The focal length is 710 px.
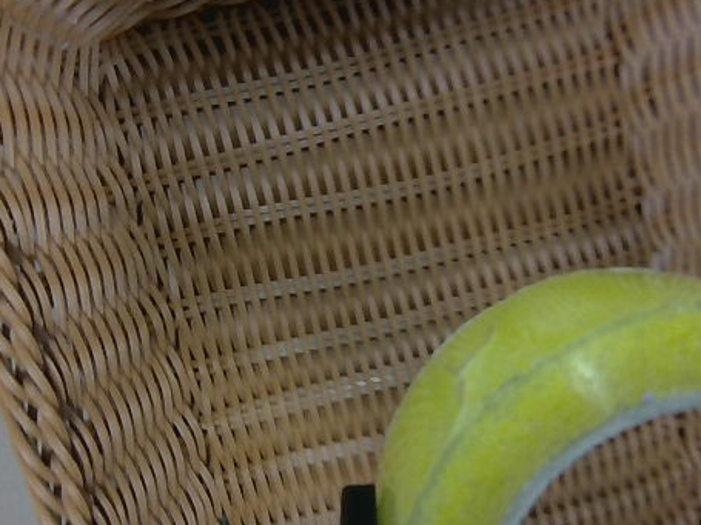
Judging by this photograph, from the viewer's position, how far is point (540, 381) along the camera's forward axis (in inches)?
4.48

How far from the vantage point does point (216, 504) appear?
0.26 meters

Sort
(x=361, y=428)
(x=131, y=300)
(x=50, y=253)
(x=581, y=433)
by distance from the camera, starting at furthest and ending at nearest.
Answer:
(x=361, y=428) > (x=131, y=300) > (x=50, y=253) > (x=581, y=433)

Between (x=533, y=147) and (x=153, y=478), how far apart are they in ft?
0.57

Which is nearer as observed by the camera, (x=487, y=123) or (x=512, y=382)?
(x=512, y=382)

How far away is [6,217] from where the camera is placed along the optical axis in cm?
20.5

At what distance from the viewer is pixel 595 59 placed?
0.25m

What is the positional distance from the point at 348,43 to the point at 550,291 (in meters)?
0.14

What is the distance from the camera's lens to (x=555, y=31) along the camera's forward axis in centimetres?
25.2

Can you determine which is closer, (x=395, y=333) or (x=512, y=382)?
(x=512, y=382)

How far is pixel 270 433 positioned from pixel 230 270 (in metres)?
0.06

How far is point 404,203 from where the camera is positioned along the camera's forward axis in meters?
0.26

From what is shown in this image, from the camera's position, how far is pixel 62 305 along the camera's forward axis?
21.9 cm

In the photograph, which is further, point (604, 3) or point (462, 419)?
point (604, 3)

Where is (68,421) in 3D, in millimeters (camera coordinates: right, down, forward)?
(-83, 47, 212)

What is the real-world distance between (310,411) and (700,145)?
16.3 cm

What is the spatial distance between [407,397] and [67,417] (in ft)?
0.37

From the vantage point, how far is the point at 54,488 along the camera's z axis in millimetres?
206

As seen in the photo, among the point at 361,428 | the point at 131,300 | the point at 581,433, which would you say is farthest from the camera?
the point at 361,428

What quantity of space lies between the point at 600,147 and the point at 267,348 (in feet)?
0.46

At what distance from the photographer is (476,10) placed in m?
0.25

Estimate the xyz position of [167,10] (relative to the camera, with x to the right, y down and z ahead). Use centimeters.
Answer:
(-6.2, -8.5, 24.4)

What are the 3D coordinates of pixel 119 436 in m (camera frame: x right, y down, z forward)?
(-0.073, 0.055, 0.227)
